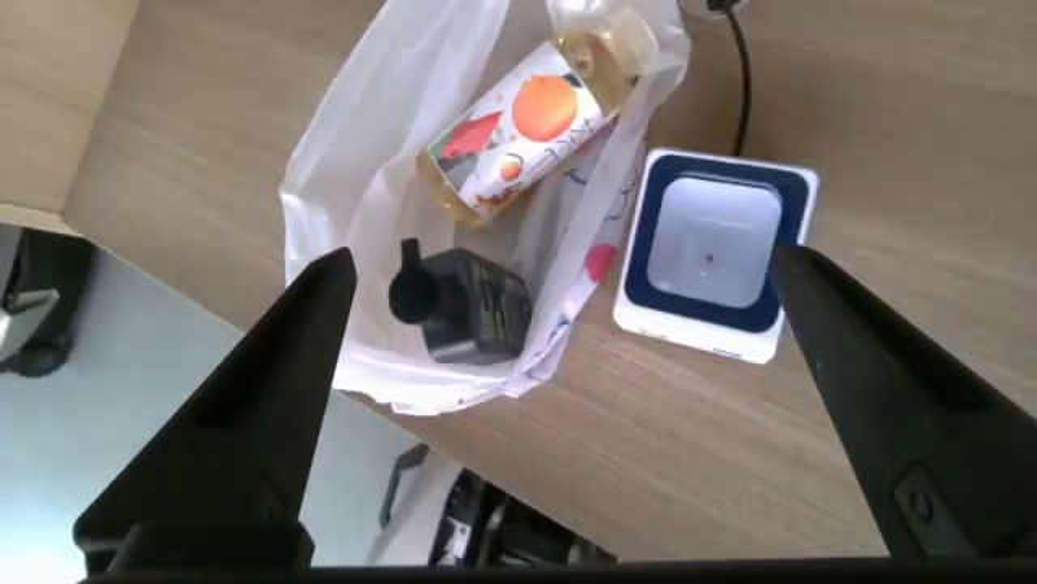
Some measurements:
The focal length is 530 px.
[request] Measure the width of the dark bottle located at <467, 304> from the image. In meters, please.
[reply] roughly 0.064m
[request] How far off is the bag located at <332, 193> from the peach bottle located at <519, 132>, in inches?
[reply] roughly 5.7in
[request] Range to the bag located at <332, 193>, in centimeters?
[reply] roughly 38.1cm
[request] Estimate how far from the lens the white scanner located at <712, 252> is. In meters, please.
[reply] roughly 0.293m
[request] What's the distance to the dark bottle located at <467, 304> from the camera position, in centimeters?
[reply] roughly 28.9cm
